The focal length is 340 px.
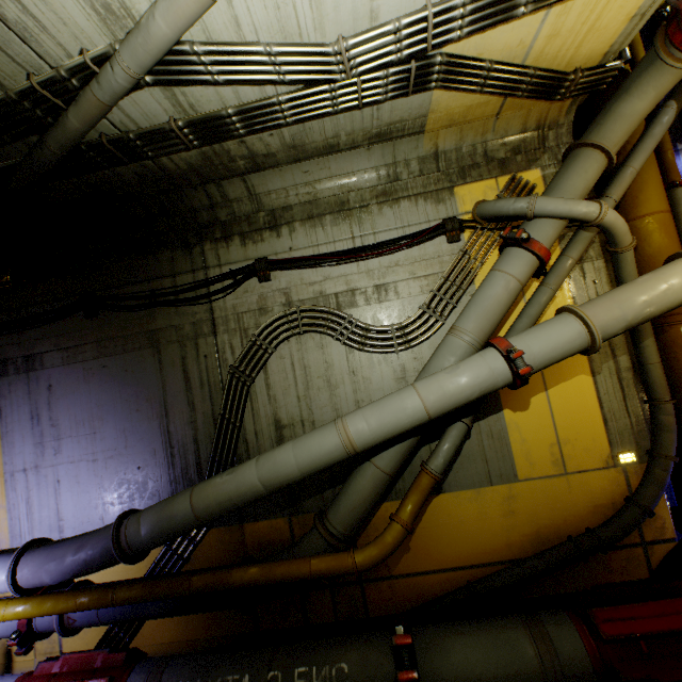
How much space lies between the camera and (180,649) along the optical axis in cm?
512

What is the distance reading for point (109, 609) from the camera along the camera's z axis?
4.55 meters

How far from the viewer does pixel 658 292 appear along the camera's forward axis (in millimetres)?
3762

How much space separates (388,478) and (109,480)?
4475 mm

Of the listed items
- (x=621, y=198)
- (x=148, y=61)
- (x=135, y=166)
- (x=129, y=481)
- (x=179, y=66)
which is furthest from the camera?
(x=129, y=481)

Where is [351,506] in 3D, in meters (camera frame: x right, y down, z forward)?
(0.13, 2.12, 4.36)

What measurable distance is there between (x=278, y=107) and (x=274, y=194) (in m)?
1.65

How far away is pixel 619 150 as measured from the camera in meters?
4.91

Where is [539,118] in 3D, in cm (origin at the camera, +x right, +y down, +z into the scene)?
(294, -329, 505)

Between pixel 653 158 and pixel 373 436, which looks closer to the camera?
pixel 373 436

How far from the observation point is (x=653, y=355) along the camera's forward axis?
460 centimetres

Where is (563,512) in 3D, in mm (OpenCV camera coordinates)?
(3123, 2404, 4793)

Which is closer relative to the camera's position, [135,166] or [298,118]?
[298,118]

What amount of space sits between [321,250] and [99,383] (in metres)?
4.23

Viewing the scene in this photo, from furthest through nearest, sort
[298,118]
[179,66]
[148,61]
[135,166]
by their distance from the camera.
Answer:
[135,166]
[298,118]
[179,66]
[148,61]

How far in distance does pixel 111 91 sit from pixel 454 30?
3.32 m

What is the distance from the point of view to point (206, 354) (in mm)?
5473

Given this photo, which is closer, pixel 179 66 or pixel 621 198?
pixel 179 66

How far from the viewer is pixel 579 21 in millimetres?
3650

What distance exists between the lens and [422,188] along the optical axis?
17.6ft

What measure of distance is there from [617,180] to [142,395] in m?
7.73

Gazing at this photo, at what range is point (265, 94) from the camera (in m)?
3.84

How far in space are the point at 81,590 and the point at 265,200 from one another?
19.6 feet
